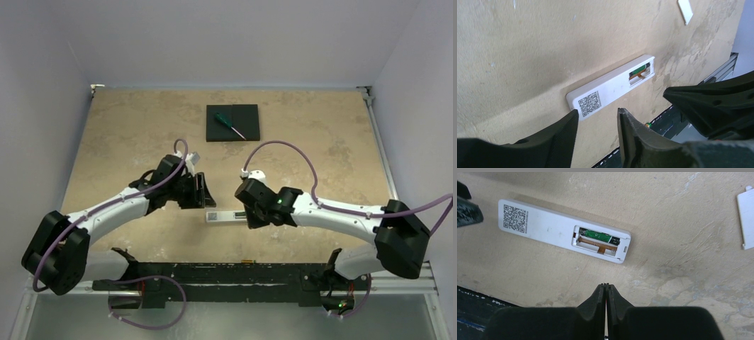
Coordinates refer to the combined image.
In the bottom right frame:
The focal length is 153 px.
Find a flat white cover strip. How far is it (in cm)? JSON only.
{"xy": [746, 217], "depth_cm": 15.5}
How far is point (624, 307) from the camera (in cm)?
8.4
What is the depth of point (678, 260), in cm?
18.3
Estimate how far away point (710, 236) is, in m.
0.169
